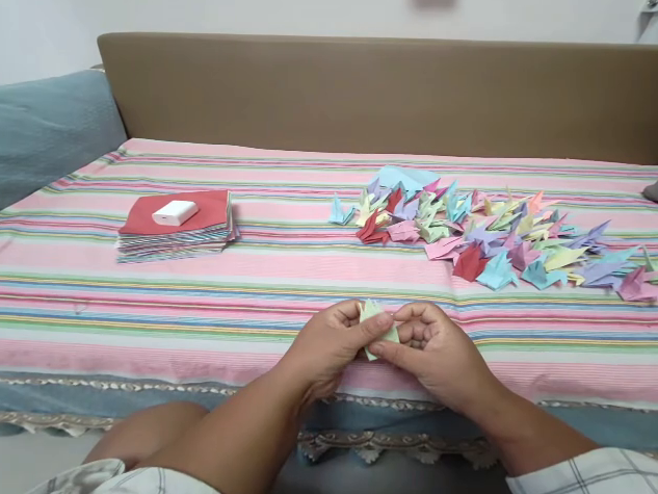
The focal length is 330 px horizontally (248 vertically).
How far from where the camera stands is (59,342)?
43.1 cm

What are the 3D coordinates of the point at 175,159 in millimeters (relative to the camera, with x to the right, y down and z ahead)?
(-347, -265, 746)

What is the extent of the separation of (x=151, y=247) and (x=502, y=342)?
460 millimetres

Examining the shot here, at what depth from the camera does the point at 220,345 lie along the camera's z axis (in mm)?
407

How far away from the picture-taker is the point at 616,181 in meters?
0.683

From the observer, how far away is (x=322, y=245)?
527mm

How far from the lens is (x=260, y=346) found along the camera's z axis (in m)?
0.402

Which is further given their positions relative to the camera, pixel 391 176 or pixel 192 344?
pixel 391 176

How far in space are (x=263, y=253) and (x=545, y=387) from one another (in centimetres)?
39.8

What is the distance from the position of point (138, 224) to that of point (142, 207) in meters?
0.045

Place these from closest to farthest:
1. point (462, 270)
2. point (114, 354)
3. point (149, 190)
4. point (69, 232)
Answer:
point (114, 354), point (462, 270), point (69, 232), point (149, 190)

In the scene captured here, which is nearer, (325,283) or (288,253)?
(325,283)

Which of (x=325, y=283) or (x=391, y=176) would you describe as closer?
(x=325, y=283)

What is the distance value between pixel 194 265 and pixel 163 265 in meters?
0.046

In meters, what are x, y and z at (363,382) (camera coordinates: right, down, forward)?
(0.040, 0.189, 0.404)

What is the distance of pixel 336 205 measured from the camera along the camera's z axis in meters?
0.553

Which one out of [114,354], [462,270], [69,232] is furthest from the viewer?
[69,232]

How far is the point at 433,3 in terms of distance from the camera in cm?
67.4

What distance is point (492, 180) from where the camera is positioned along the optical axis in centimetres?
68.8

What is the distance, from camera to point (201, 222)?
49.4cm

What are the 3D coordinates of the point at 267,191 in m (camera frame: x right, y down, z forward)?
(-0.129, -0.157, 0.696)

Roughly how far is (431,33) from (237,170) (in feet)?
2.292

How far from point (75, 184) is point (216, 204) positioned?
16.55 inches
